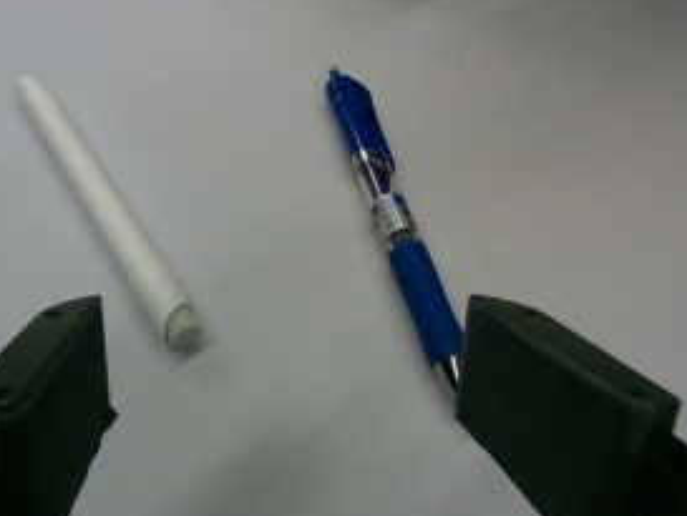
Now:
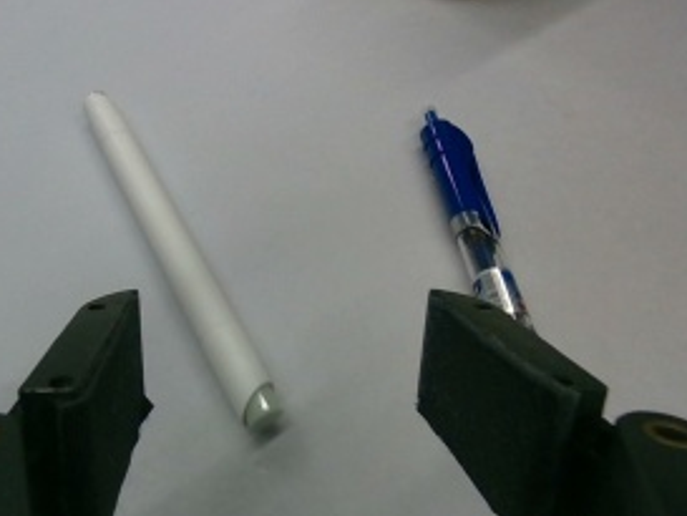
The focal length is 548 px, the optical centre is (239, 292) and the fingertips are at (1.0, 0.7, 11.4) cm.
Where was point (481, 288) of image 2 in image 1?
[376, 211]
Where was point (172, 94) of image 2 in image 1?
[99, 73]
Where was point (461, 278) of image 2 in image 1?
[363, 207]
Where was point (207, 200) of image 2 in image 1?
[134, 162]
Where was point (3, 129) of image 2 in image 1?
out of view
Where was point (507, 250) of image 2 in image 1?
[403, 181]
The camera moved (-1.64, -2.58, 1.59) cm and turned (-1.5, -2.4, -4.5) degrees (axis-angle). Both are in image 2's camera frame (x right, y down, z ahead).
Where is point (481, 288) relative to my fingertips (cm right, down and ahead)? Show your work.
Match in image 1: (376, 211)
Lens distortion: small
Without the rotation = (376, 211) rotated by (1.5, 2.4, 4.5) degrees = (408, 207)
Shift in y = 207 − 288 = -81 px
Pixels from centre = 207 − 292 = -85 px
Depth = (focal length × move down − pixels from centre × move ahead) / shift = (548 × (-2.58) − (-85) × 1.59) / (-81) = (-1413.84 − (-135.15)) / (-81) = -1278.69 / (-81) = 15.8 cm
Right of the camera = (x − centre x) × depth / focal length = (481 − 239) × 15.8 / 548 = 7.0 cm
Down from the camera = (y − centre y) × depth / focal length = (288 − 292) × 15.8 / 548 = -0.1 cm
From the fingertips = (right, down, depth) − fingertips = (7.0, -0.1, 15.8) − (1.0, 0.7, 11.4) = (6.0, -0.8, 4.4) cm
Between the fingers? no
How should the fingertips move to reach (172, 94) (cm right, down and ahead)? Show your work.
Match in image 1: (99, 73)
Lens distortion: small
Without the rotation = (99, 73) rotated by (1.5, 2.4, 4.5) degrees = (140, 49)
Shift in y = 49 − 94 = -45 px
Pixels from centre = 49 − 292 = -243 px
Depth = (focal length × move down − pixels from centre × move ahead) / shift = (548 × (-2.58) − (-243) × 1.59) / (-45) = (-1413.84 − (-386.37)) / (-45) = -1027.47 / (-45) = 22.8 cm
Right of the camera = (x − centre x) × depth / focal length = (172 − 239) × 22.8 / 548 = -2.8 cm
Down from the camera = (y − centre y) × depth / focal length = (94 − 292) × 22.8 / 548 = -8.2 cm
From the fingertips = (right, down, depth) − fingertips = (-2.8, -8.2, 22.8) − (1.0, 0.7, 11.4) = (-3.8, -8.9, 11.4) cm
Between the fingers? no
